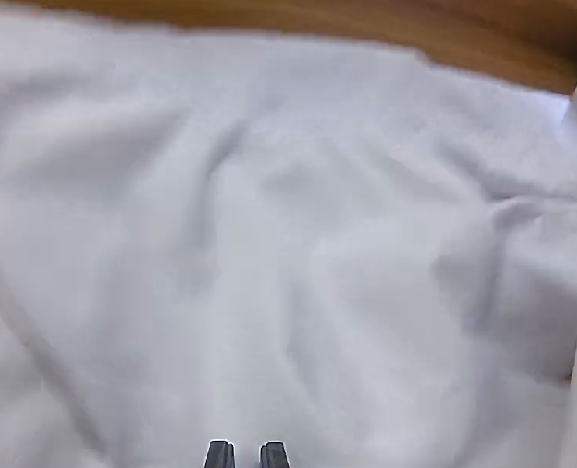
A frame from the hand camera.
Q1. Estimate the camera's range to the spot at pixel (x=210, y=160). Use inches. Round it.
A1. 8 inches.

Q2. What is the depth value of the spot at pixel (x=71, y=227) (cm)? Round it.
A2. 17 centimeters.

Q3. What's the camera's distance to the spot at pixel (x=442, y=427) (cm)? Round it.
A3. 18 centimeters.

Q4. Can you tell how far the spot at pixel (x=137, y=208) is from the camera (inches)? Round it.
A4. 7 inches.

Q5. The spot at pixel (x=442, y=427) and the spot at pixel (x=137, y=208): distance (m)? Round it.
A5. 0.12 meters.

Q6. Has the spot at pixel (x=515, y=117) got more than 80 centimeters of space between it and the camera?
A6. No.

